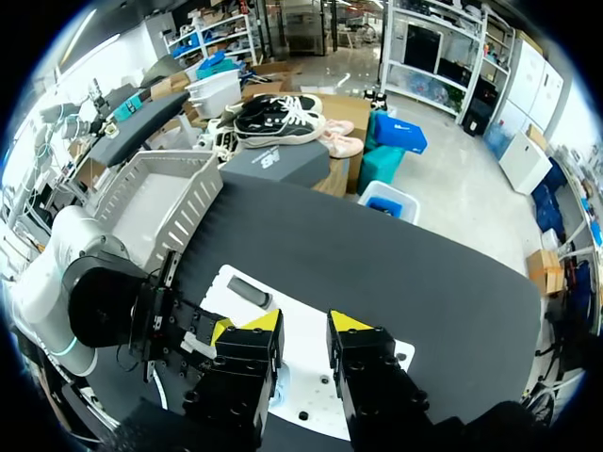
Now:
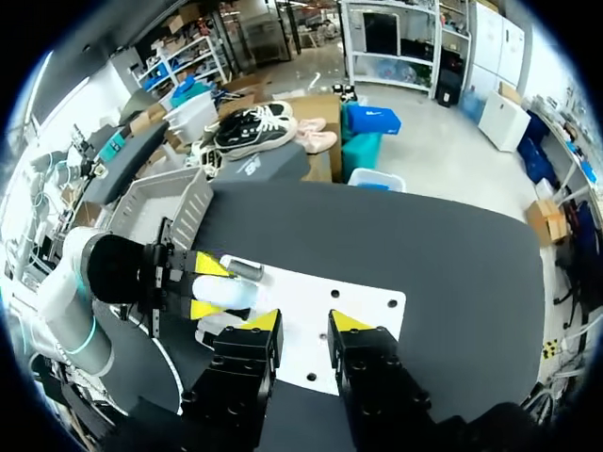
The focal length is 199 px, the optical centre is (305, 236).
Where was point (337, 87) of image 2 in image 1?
[369, 92]
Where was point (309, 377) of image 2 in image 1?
[301, 416]
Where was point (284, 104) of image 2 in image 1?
[315, 100]
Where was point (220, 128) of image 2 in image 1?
[243, 111]
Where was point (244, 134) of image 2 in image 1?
[267, 122]
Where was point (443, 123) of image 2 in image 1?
[465, 151]
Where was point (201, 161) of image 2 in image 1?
[215, 141]
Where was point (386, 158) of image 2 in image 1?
[404, 175]
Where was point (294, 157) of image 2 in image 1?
[316, 158]
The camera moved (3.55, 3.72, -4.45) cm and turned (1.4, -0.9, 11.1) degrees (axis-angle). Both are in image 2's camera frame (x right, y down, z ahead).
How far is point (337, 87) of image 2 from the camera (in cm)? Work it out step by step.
In image 1: (369, 92)
Lens distortion: too large to triangulate
Estimated depth: about 119.1 cm
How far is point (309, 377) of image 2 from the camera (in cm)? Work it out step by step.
In image 1: (301, 416)
Lens distortion: too large to triangulate
Estimated depth: about 21.4 cm
